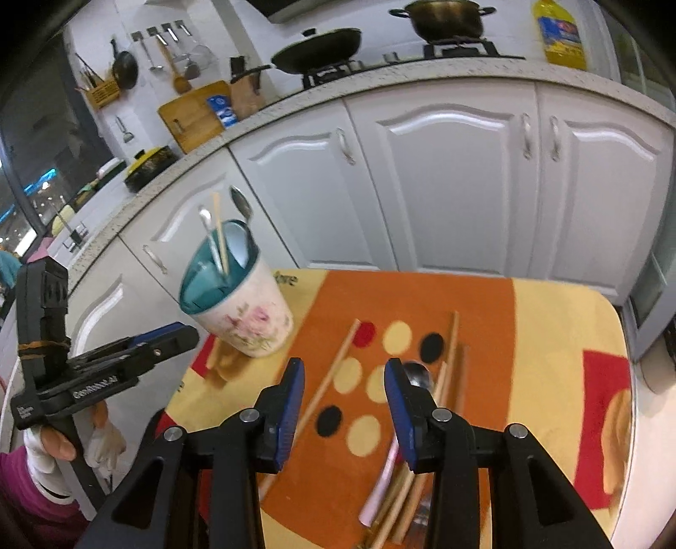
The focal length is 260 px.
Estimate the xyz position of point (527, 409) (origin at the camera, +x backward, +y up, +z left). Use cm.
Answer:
(-17.5, -9.8, -16.9)

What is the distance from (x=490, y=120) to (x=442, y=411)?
0.592 meters

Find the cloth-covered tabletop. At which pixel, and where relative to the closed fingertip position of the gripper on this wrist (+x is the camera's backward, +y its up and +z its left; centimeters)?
(549, 317), offset (-8.8, 1.8, -22.8)

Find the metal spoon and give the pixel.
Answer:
(415,376)

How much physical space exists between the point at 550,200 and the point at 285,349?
670 millimetres

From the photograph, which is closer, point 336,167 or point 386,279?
point 386,279

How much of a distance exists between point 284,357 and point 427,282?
0.202 m

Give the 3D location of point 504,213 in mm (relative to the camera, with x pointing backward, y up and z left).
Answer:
(-547, 222, -423)

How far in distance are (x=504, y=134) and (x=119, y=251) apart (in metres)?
0.948

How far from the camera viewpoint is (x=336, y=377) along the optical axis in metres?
0.274

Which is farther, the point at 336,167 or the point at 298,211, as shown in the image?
the point at 298,211

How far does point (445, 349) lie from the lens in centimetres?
24.9

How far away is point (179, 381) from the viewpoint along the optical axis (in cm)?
67.0

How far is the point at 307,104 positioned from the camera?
1.641ft

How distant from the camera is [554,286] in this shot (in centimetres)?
23.5

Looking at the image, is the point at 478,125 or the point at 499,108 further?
the point at 478,125

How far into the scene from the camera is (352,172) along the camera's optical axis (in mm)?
650

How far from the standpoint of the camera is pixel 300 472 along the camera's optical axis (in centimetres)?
21.2

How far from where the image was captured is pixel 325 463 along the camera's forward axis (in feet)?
0.698
